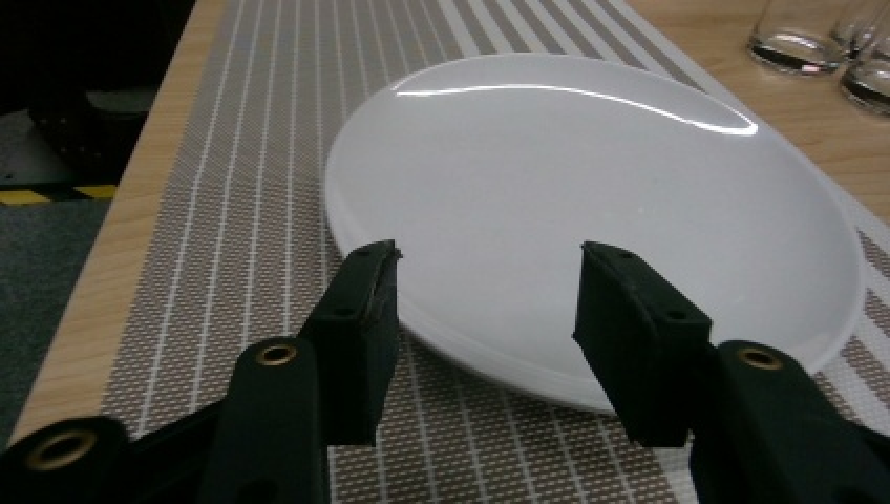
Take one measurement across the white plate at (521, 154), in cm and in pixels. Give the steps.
Physical span ≈ 18.8 cm
Opposite edges: (332, 148), (852, 321)
Span in the image = √((852 - 332)² + (321 - 148)²) = 548 px
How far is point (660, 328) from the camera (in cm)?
6.2
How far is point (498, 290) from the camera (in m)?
0.16
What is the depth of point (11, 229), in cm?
99.8
